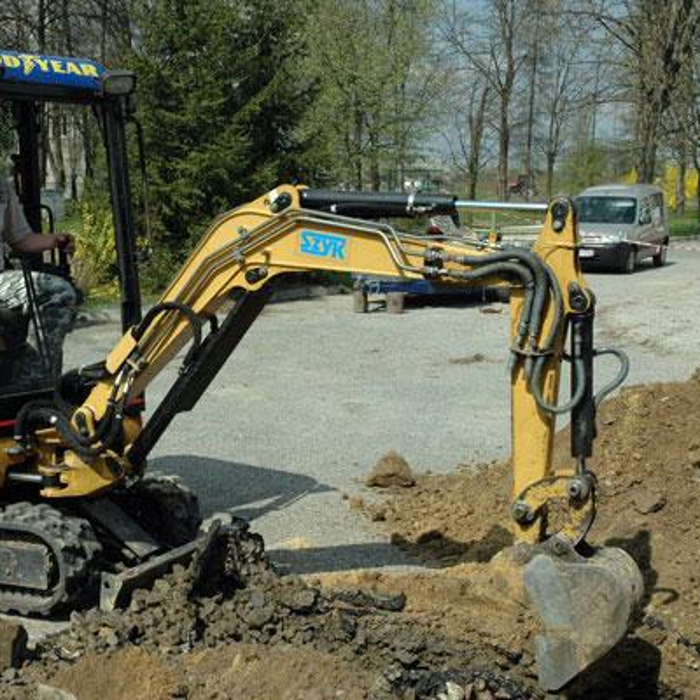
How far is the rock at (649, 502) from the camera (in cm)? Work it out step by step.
Edge pixels: (632, 501), (666, 501)
True span ~ 18.8 cm
Span in the image = 666 - 632 = 34 px
Focal length ~ 1140 px
Distance = focal length * true span / span in the image = 1140 * 18.8 / 34 = 630.4 cm
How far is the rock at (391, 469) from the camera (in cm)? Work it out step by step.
Edge pixels: (365, 479), (416, 479)
True span ~ 36.0 cm
Span in the image = 416 - 365 = 51 px
Distance = focal length * true span / span in the image = 1140 * 36.0 / 51 = 804.7 cm
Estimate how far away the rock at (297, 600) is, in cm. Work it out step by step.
Edge pixels: (280, 600), (317, 600)
True span ~ 16.4 cm
Span in the image = 317 - 280 = 37 px
Distance = focal length * true span / span in the image = 1140 * 16.4 / 37 = 505.3 cm
